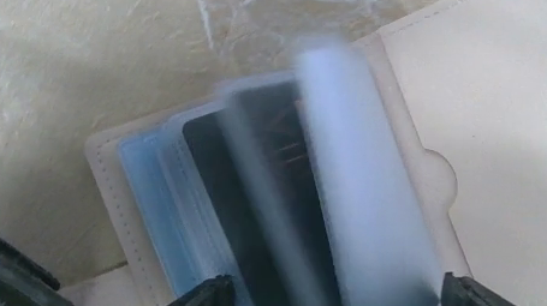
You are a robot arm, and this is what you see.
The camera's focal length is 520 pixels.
In the camera image, is it false that the dark leaf located at (262, 241) isn't on the light-blue credit card located at (368, 264)'s right?
A) no
B) yes
A
Numbering them 1 and 2 from the right in this photo, which gets number 1, the dark leaf located at (262, 241) or the light-blue credit card located at (368, 264)?
A) the light-blue credit card
B) the dark leaf
A
Is a right pan the correct fix for the card holder located at (527, 159) being off-centre?
A) yes
B) no
A
